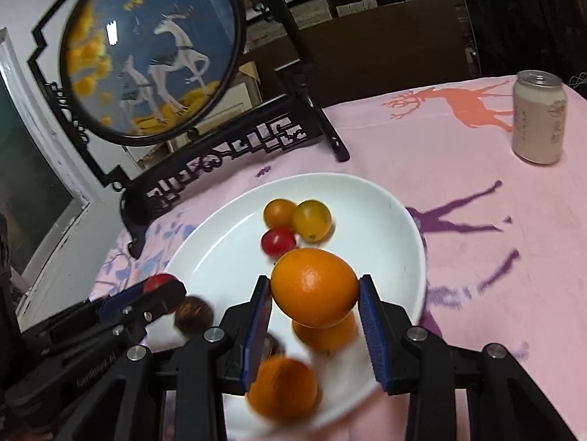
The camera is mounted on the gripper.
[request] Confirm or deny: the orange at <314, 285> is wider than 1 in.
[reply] yes
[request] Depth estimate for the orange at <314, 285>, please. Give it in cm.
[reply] Close to 10.8 cm.
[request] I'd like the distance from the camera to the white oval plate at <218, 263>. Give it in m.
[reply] I'd say 0.280 m.
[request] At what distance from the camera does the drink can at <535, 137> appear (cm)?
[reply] The depth is 20.1 cm.
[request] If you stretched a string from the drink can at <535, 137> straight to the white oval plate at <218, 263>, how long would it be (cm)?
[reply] Approximately 36.2 cm.
